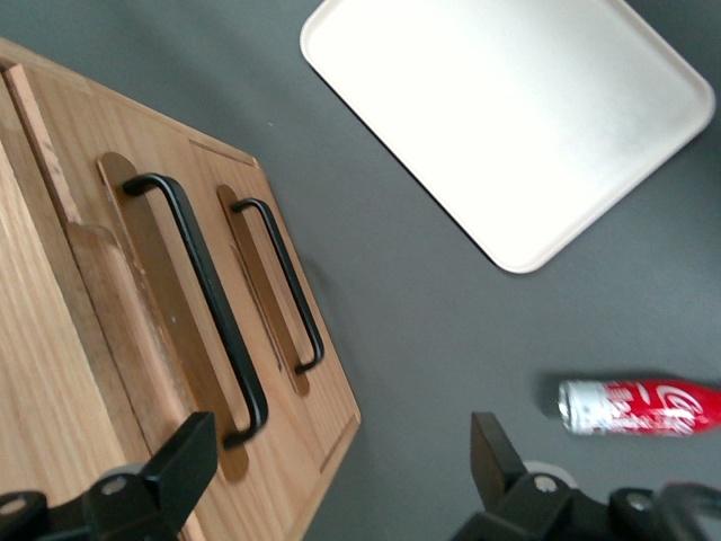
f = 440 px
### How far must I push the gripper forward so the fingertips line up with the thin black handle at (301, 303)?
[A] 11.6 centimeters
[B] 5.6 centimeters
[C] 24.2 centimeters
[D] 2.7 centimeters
[C]

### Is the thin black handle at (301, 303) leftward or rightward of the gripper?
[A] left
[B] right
[A]

